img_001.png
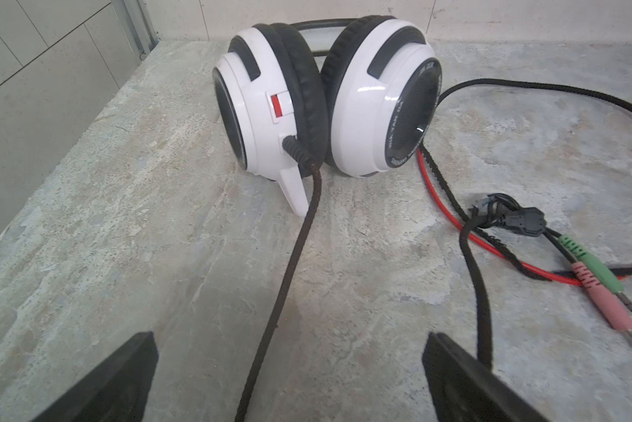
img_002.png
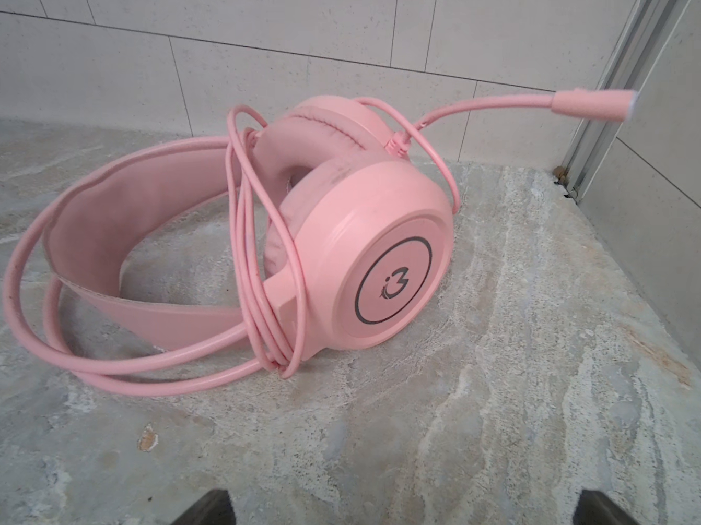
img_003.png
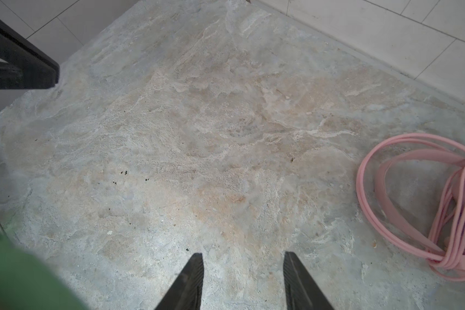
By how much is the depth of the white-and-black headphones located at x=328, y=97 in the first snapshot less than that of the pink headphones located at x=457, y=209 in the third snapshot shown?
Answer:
72 mm
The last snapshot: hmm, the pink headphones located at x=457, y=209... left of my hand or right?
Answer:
Right
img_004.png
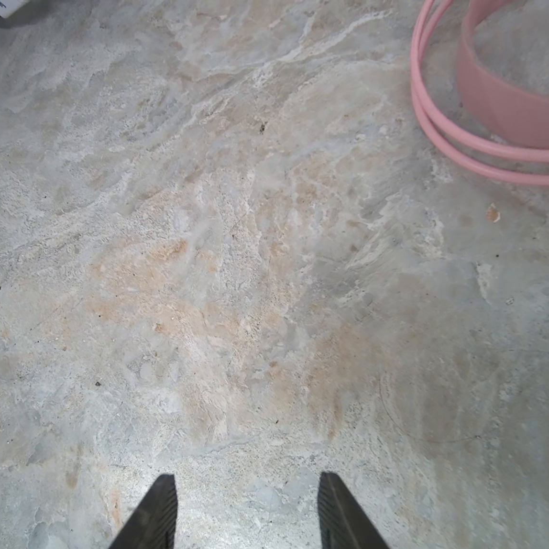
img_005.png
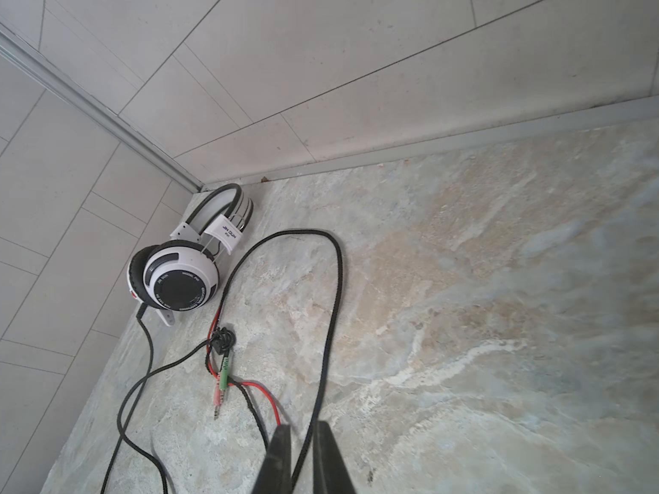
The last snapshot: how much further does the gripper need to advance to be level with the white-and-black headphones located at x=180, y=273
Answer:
Roughly 280 mm
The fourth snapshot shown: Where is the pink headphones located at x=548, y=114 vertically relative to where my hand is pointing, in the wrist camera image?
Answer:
Up 97 mm
